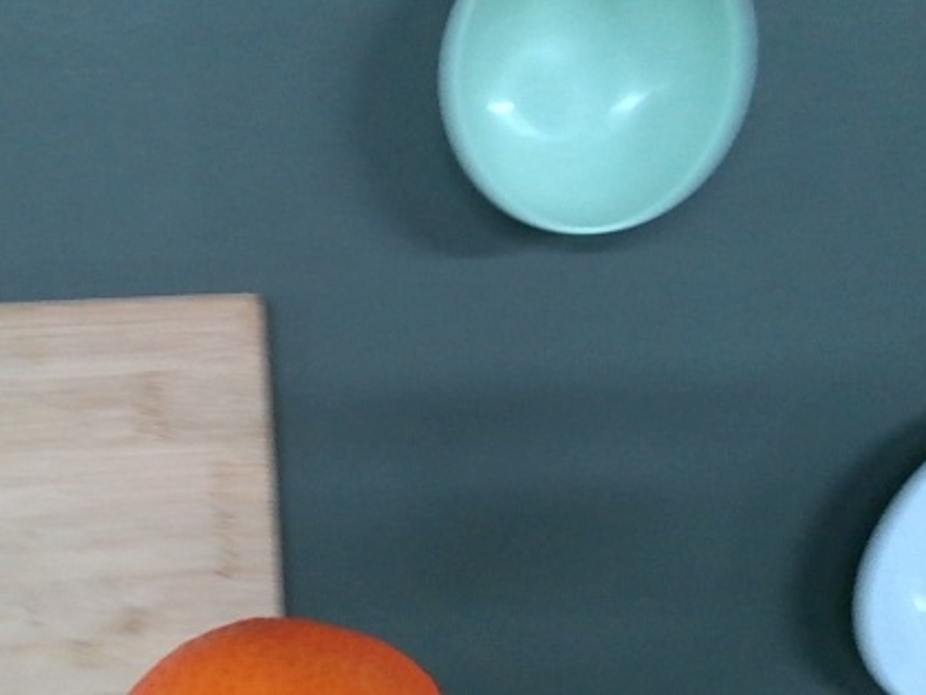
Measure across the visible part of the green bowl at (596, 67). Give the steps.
Physical size: about 13.8 cm
Edge pixels: (439, 76), (752, 76)
Size in pixels = 752 - 439 = 313 px
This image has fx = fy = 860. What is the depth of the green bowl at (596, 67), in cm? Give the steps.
Depth = focal length * physical size / size in pixels = 860 * 13.8 / 313 = 37.9 cm
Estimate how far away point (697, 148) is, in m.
0.386
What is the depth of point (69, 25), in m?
0.387
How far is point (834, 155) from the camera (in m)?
0.443
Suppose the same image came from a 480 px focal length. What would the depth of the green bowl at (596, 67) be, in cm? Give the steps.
Depth = focal length * physical size / size in pixels = 480 * 13.8 / 313 = 21.2 cm
